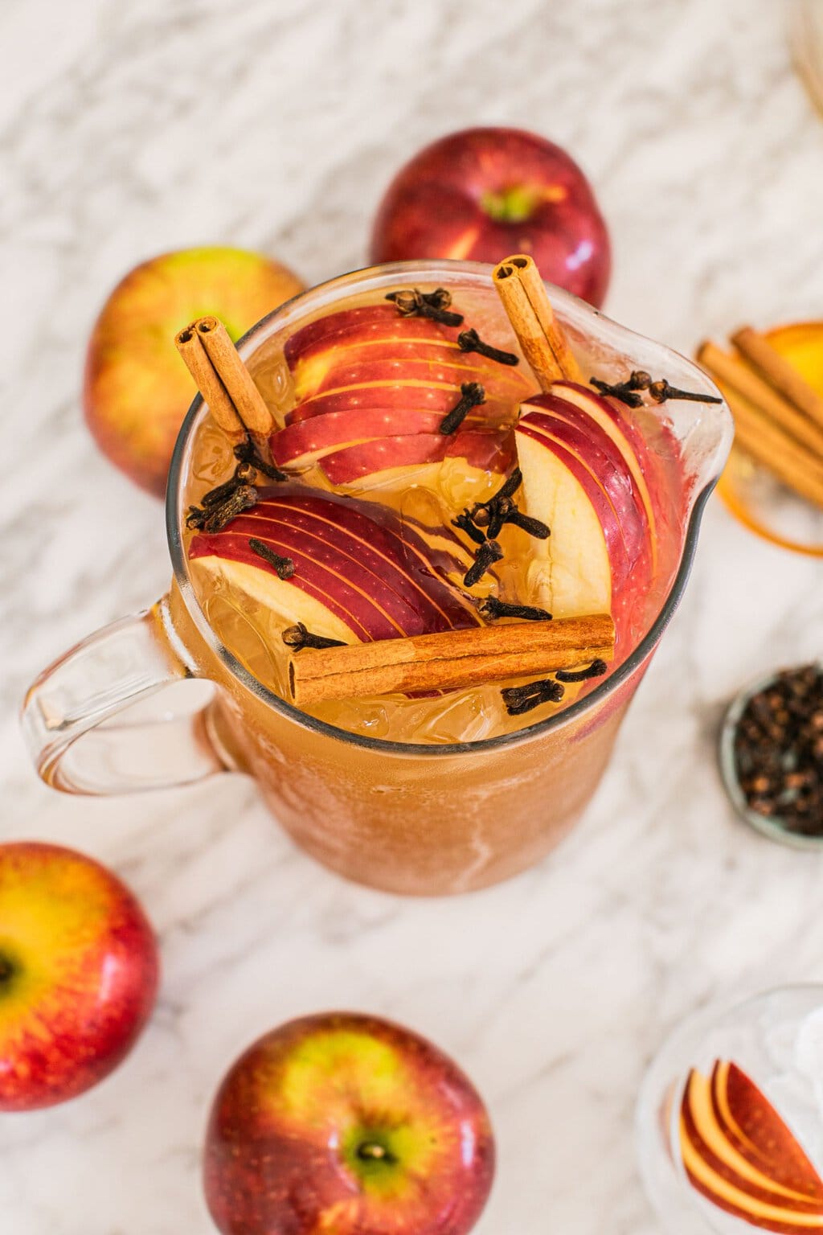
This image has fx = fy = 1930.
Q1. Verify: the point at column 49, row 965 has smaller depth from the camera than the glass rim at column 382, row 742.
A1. no

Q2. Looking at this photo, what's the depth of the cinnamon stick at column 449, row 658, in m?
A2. 0.433 meters

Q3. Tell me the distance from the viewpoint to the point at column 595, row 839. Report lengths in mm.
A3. 591 millimeters

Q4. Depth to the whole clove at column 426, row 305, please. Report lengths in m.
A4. 0.459 meters

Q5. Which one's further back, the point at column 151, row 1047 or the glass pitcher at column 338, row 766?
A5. the point at column 151, row 1047

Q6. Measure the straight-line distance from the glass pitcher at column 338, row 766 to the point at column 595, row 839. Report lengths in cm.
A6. 16.5 centimeters

